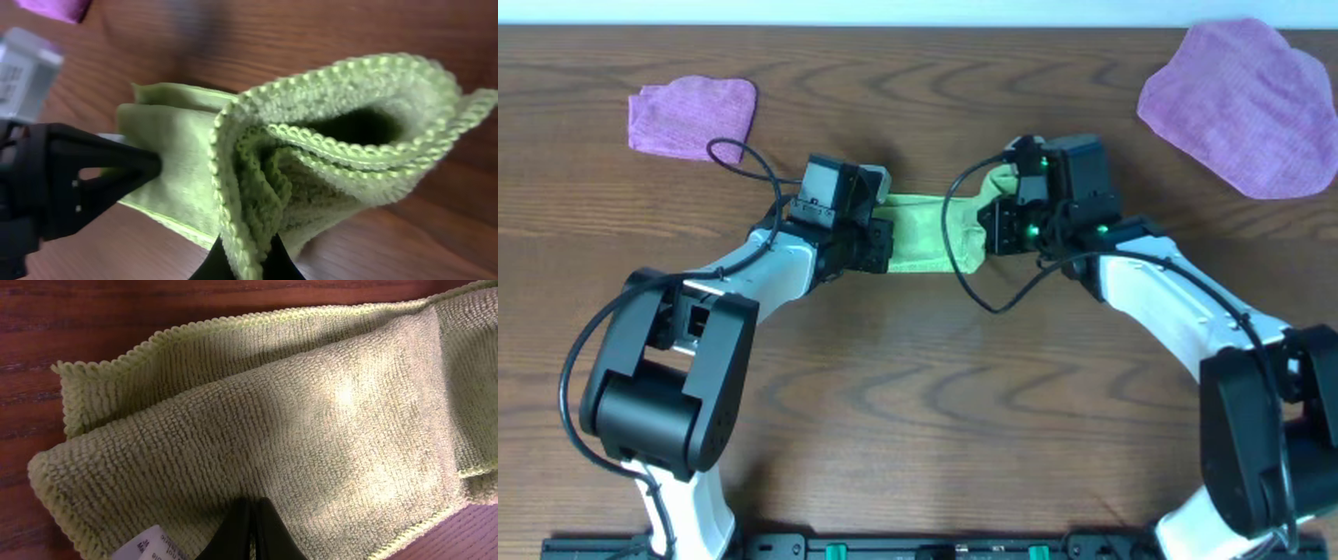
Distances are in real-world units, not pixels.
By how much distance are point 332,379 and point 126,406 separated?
0.258ft

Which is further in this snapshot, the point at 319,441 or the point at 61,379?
the point at 319,441

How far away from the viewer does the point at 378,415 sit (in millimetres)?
115

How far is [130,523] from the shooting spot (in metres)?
0.078

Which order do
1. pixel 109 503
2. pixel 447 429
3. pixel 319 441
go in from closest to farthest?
pixel 109 503 → pixel 319 441 → pixel 447 429

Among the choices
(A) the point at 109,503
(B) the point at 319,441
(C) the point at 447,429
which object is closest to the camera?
(A) the point at 109,503

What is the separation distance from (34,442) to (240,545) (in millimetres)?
71

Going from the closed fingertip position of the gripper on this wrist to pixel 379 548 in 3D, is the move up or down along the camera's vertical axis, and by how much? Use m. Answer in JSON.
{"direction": "down", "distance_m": 0.024}

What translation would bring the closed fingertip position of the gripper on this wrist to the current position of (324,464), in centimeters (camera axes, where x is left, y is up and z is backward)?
(-3.1, 1.6, -0.7)

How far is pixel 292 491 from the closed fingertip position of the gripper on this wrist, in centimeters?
1.8

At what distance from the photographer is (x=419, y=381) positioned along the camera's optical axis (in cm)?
12.5

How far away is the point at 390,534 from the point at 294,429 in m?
0.070

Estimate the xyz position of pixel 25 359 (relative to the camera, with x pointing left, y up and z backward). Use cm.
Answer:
(7.1, 1.9, -7.8)

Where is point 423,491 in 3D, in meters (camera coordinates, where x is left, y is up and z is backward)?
(-0.083, -0.034, -0.121)

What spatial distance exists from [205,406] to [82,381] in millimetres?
39

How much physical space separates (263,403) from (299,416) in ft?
0.054

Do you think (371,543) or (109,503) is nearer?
(109,503)

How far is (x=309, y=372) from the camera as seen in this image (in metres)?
0.100

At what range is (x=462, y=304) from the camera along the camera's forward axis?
13.3 centimetres

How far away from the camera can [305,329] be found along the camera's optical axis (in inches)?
4.36

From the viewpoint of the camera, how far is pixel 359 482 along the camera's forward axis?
0.108 meters

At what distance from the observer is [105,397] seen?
0.267 ft

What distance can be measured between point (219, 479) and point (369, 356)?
0.083m

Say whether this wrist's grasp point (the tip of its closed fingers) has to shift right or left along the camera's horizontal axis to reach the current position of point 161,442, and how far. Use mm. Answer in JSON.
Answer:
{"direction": "left", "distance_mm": 28}

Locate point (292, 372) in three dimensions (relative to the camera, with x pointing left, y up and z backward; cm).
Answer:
(-1.6, 1.9, -9.8)

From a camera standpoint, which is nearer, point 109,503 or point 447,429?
point 109,503

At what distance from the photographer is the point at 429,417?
0.417 feet
